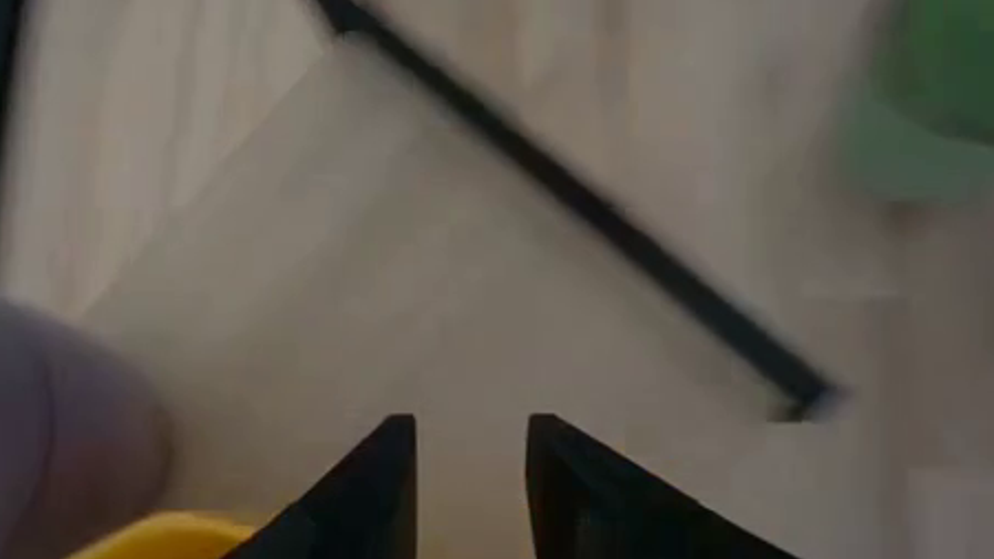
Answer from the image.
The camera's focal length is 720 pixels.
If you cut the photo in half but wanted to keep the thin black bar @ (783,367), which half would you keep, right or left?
right
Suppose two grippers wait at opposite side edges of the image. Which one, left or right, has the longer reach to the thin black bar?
left
